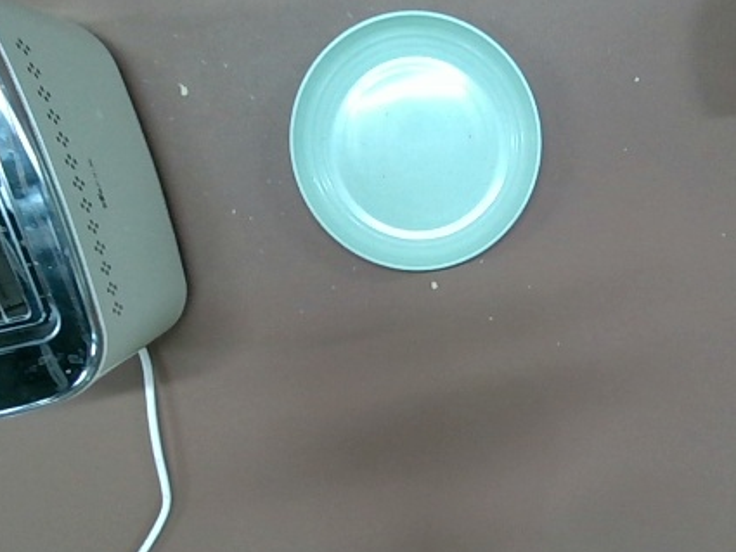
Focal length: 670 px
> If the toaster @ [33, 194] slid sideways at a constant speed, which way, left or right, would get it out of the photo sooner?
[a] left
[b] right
a
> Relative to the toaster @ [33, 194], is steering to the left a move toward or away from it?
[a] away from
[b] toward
b
